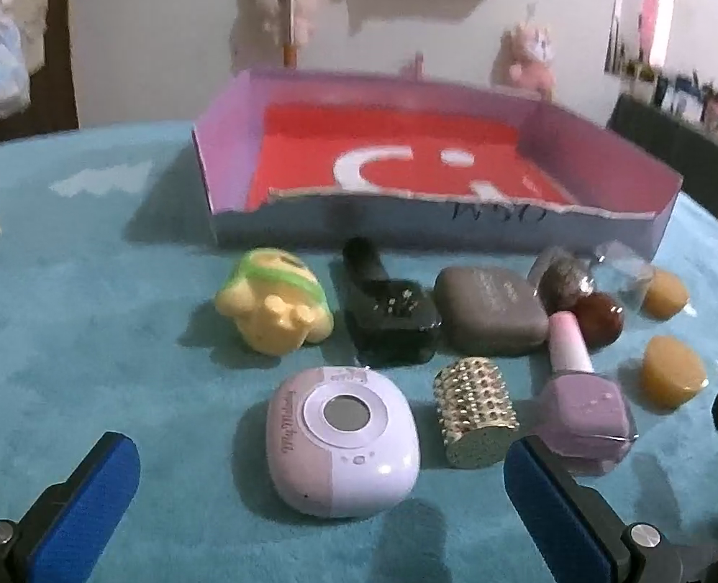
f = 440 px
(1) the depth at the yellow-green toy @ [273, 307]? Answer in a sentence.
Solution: From where the picture was taken, the yellow-green toy @ [273, 307] is about 15.3cm away.
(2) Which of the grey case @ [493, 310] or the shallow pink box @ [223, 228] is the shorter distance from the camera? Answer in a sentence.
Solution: Between the grey case @ [493, 310] and the shallow pink box @ [223, 228], the one closer to the camera is the grey case.
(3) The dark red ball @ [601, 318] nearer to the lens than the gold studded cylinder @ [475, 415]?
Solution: no
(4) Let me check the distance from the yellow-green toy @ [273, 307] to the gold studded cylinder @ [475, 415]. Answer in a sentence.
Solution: The distance separating the yellow-green toy @ [273, 307] and the gold studded cylinder @ [475, 415] is roughly 7.7cm.
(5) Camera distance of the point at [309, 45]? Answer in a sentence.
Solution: The point at [309, 45] has a depth from the camera of 114.8cm.
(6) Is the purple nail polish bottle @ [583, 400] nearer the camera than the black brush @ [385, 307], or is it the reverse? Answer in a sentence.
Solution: Between the purple nail polish bottle @ [583, 400] and the black brush @ [385, 307], the one closer to the camera is the purple nail polish bottle.
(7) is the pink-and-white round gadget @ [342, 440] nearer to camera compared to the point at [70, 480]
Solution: no
